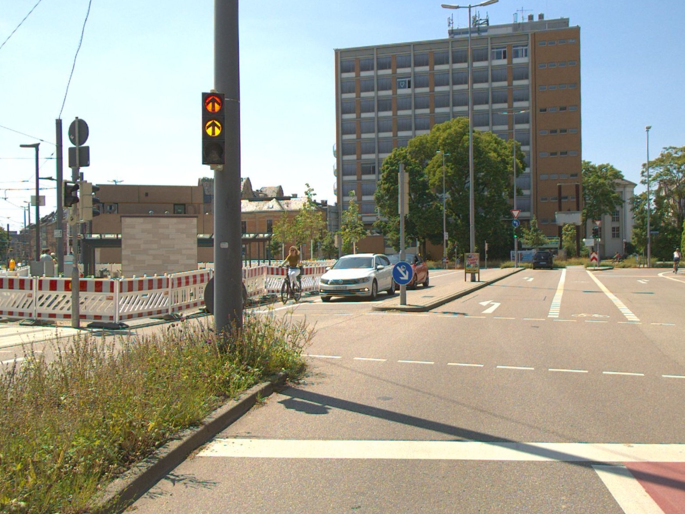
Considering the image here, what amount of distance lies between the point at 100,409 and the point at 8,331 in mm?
12378

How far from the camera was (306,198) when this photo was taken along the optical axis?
4635 centimetres

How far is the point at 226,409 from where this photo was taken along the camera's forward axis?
21.4 feet

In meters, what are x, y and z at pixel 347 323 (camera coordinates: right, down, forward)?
(0.11, 1.39, 15.52)

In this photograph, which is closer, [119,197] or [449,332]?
[449,332]

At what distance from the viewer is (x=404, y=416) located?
22.2 feet

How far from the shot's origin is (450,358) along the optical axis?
34.2 ft

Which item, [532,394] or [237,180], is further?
[237,180]

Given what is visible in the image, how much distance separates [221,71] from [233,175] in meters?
1.20

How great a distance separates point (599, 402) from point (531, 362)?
8.82 feet

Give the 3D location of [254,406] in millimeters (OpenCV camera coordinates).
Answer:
(-852, 1378, 6892)

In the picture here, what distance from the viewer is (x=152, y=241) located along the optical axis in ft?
85.8

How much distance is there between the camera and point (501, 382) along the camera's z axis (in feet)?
28.0

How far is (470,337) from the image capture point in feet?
42.9

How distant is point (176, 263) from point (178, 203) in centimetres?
3832

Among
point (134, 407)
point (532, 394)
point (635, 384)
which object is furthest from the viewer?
point (635, 384)

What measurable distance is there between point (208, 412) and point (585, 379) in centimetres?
502

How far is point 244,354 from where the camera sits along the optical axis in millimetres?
8276

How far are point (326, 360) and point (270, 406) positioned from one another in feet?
9.95

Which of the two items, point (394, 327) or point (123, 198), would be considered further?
point (123, 198)

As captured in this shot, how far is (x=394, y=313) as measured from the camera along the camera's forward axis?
17644 millimetres

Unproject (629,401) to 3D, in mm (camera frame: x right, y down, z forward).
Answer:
(3045, 1459, 7475)

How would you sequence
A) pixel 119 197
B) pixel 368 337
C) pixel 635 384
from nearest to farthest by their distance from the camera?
pixel 635 384
pixel 368 337
pixel 119 197
